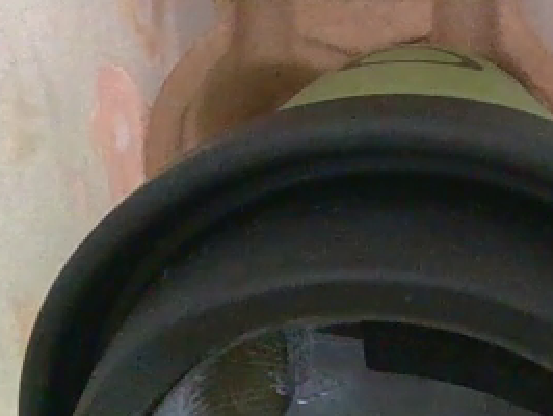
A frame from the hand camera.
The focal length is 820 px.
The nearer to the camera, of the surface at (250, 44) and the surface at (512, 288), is the surface at (512, 288).
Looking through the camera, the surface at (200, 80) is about 0.204m away.
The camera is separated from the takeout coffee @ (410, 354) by 0.070m.
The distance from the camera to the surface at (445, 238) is 0.071m.
